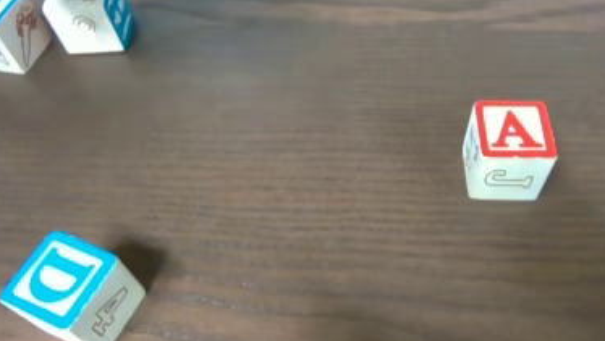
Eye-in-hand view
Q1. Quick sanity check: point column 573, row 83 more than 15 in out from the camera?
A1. nope

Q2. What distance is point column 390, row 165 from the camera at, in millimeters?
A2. 234

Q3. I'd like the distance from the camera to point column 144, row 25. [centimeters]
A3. 30.5

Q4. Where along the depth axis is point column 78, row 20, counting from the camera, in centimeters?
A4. 27.6

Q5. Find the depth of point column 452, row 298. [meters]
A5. 0.195

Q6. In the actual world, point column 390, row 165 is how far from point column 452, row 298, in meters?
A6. 0.067

